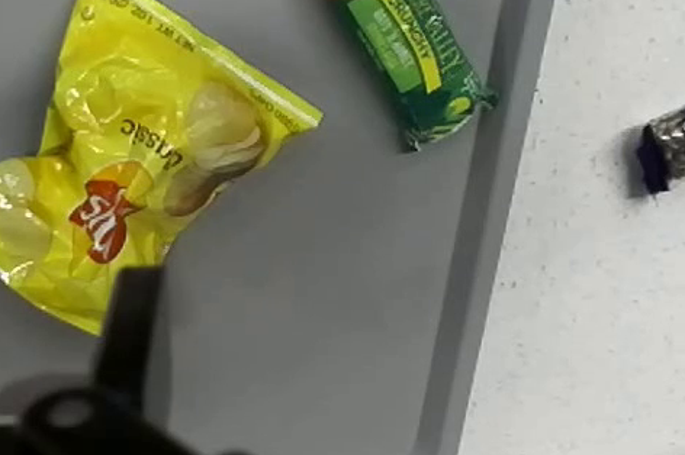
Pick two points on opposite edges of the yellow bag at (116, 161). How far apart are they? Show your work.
Real size: about 14.7 cm
Opposite edges: (19, 297), (207, 37)
Size in pixels = sqrt((207 - 19)^2 + (297 - 37)^2) = 321 px
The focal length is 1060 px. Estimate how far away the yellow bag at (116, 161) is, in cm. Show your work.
Distance = focal length * real size / size in pixels = 1060 * 14.7 / 321 = 48.5 cm
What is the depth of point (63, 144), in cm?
49.2
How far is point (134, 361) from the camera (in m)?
0.130
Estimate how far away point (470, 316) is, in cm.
56.9
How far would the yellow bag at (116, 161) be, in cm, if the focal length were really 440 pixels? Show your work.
Distance = focal length * real size / size in pixels = 440 * 14.7 / 321 = 20.1 cm
